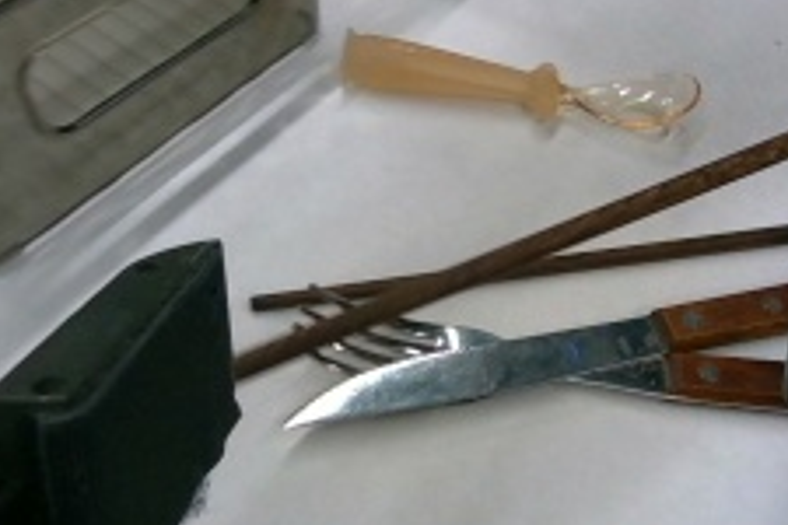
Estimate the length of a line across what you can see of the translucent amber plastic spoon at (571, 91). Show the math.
Real size ≈ 12.4 cm
Opposite edges: (346, 63), (693, 107)
Apparent size = √((693 - 346)² + (107 - 63)²) = 350 px
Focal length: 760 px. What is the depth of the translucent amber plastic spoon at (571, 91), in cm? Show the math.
Depth = focal length · real size / apparent size = 760 · 12.4 / 350 = 26.9 cm
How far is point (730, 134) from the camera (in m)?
0.284
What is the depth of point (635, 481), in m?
0.201
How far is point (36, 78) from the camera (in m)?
0.262
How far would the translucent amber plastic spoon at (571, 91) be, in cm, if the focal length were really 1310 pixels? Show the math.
Depth = focal length · real size / apparent size = 1310 · 12.4 / 350 = 46.4 cm
